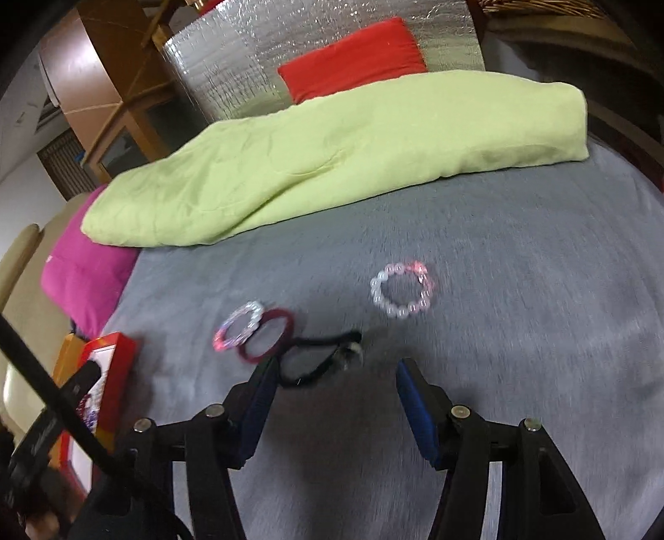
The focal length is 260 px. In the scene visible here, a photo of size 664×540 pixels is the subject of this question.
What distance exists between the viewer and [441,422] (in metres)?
0.068

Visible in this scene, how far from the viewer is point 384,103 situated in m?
0.281

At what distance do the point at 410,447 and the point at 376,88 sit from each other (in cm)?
40.8

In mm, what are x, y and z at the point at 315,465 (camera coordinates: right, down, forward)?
(-10, 109, 115)

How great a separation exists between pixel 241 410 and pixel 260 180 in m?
0.282

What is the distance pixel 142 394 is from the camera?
209mm

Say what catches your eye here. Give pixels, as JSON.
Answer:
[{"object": "red ring", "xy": [266, 340]}]

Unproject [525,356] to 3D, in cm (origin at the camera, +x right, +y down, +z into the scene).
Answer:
(11.1, 4.7, 11.1)

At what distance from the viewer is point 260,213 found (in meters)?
0.315

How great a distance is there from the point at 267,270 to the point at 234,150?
0.237 meters

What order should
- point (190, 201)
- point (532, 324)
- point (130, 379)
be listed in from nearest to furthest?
point (532, 324) < point (130, 379) < point (190, 201)

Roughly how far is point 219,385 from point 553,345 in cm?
24.1

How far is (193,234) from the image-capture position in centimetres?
33.4

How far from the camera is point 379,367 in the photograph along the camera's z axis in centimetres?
14.4

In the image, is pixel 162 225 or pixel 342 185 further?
pixel 162 225

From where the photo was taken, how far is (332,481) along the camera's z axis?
4.15 inches

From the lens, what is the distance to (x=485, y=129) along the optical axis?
0.203 m
